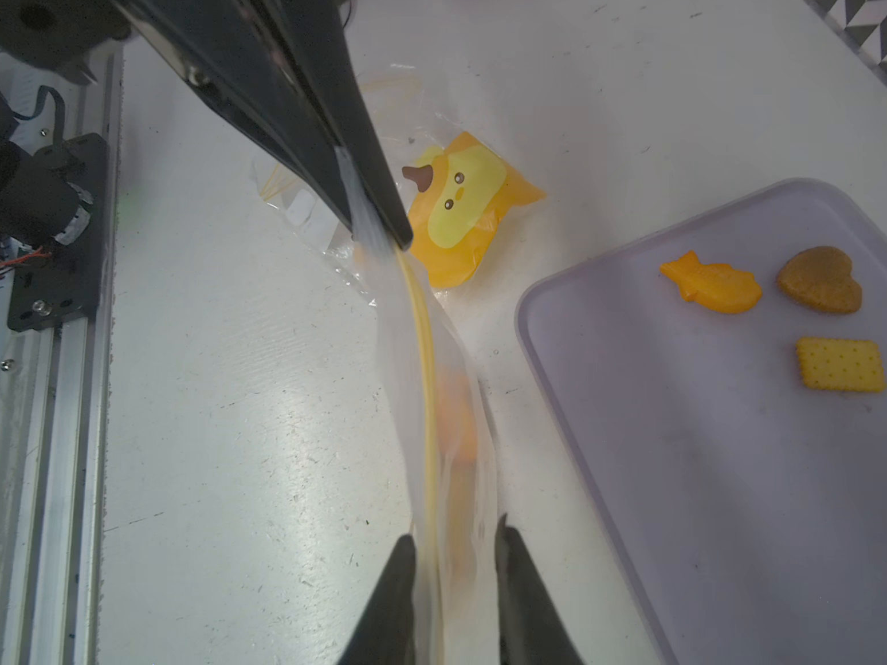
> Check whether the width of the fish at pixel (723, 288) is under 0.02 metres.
Nope
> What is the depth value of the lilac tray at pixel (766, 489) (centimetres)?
Maybe 24.4 centimetres.
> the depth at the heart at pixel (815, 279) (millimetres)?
Approximately 275 millimetres.
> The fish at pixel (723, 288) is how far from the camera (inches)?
Its depth is about 11.0 inches.
